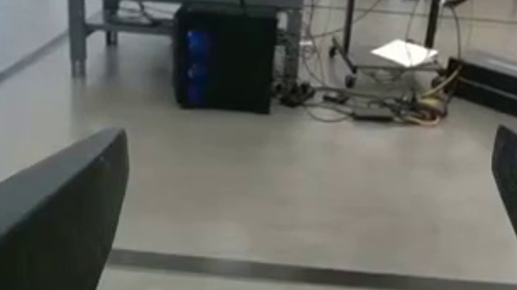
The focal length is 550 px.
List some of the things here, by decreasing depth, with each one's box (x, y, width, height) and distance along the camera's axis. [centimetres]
1. white paper sheet: [371, 41, 66, 27]; 254.7 cm
2. black computer tower: [173, 5, 105, 109]; 205.6 cm

